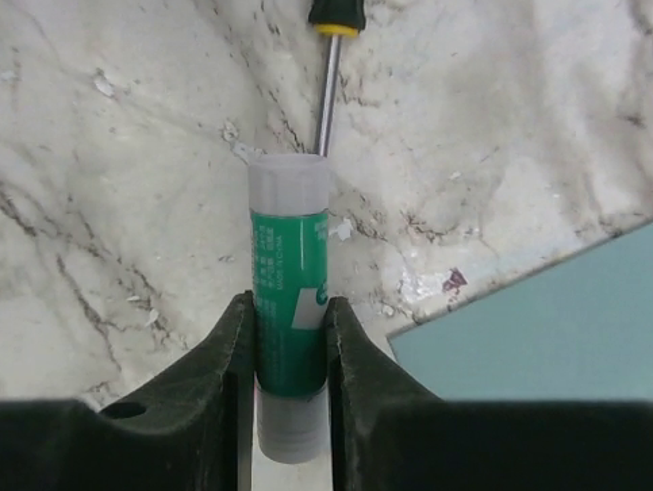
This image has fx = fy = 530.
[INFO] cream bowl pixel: Can't see any cream bowl.
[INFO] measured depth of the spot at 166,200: 7.3 inches.
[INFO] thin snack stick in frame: No.
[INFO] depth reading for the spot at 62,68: 6.8 inches.
